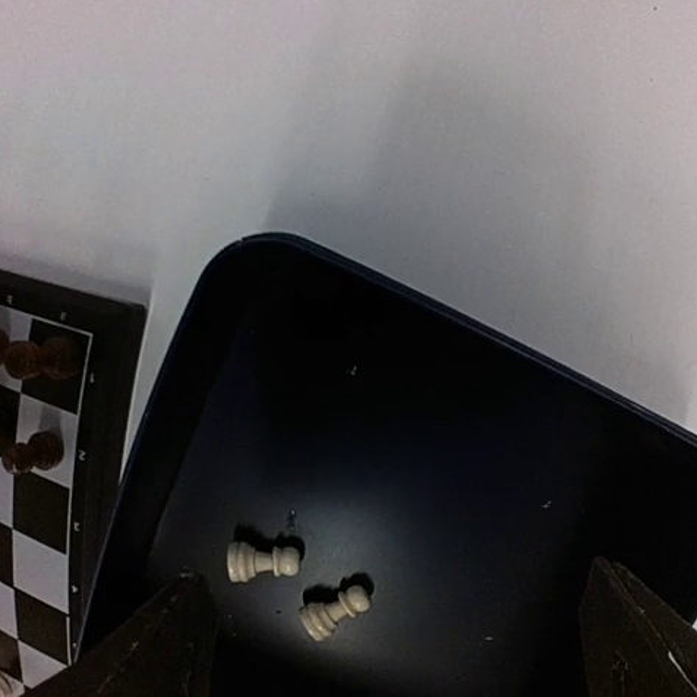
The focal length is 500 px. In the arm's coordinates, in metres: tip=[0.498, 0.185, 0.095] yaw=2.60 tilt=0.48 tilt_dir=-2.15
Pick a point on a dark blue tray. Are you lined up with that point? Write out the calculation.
Dark blue tray: at (331, 410)
Where the gripper would land: (393, 489)
Error right in the picture ≈ -0.022 m
Error up in the picture ≈ 0.031 m
Picture right, in the arm's axes = (cos(yaw), sin(yaw)) = (cos(2.60), sin(2.60)) = (-0.857, 0.516)
Picture up, in the arm's axes = (-sin(yaw), cos(yaw)) = (-0.516, -0.857)
Move = error right × picture right + error up × picture up = -0.022 × (-0.857, 0.516) + 0.031 × (-0.516, -0.857) = (0.003, -0.038) m
Target = tip + move = (0.498, 0.185) + (0.003, -0.038) = (0.501, 0.147) m
Distance to move = √(0.003² + (-0.038)²) = 0.038 m
Lined up (within 0.02 m)? 0.038 ≥ 0.02, so no
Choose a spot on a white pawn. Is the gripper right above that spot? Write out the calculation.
White pawn: at (321, 617)
Where the gripper would land: (393, 489)
Error right in the picture ≈ -0.030 m
Error up in the picture ≈ -0.054 m
Picture right, in the arm's axes = (cos(yaw), sin(yaw)) = (cos(2.60), sin(2.60)) = (-0.857, 0.516)
Picture up, in the arm's axes = (-sin(yaw), cos(yaw)) = (-0.516, -0.857)
Move = error right × picture right + error up × picture up = -0.030 × (-0.857, 0.516) + (-0.054) × (-0.516, -0.857) = (0.054, 0.031) m
Target = tip + move = (0.498, 0.185) + (0.054, 0.031) = (0.552, 0.216) m
Distance to move = √(0.054² + 0.031²) = 0.062 m
Lined up (within 0.02 m)? 0.062 ≥ 0.02, so no
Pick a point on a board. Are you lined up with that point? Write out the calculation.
Board: at (22, 535)
Where the gripper would land: (393, 489)
Error right in the picture ≈ -0.164 m
Error up in the picture ≈ -0.026 m
Picture right, in the arm's axes = (cos(yaw), sin(yaw)) = (cos(2.60), sin(2.60)) = (-0.857, 0.516)
Picture up, in the arm's axes = (-sin(yaw), cos(yaw)) = (-0.516, -0.857)
Move = error right × picture right + error up × picture up = -0.164 × (-0.857, 0.516) + (-0.026) × (-0.516, -0.857) = (0.154, -0.062) m
Target = tip + move = (0.498, 0.185) + (0.154, -0.062) = (0.652, 0.123) m
Distance to move = √(0.154² + (-0.062)²) = 0.166 m
Lined up (within 0.02 m)? 0.166 ≥ 0.02, so no
